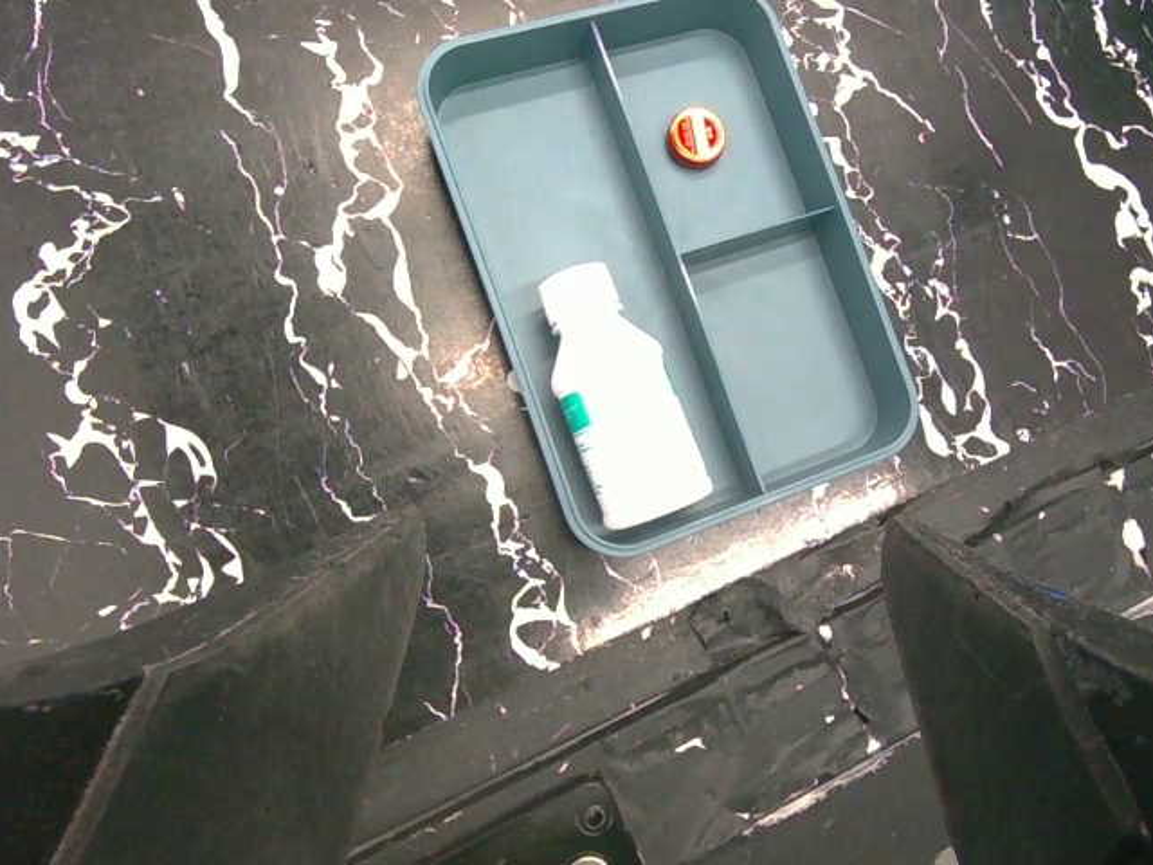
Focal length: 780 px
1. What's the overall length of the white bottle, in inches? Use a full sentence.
The real-world length of the white bottle comes to approximately 3.9 inches.
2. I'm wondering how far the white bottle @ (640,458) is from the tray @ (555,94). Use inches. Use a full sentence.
The distance of the tray @ (555,94) from the white bottle @ (640,458) is about 6.6 inches.
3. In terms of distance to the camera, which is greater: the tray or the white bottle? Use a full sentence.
Of the tray and the white bottle, the more remote from the camera is the tray.
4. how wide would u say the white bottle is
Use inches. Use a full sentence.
A gripper closing on the white bottle needs an opening of about 1.6 inches.
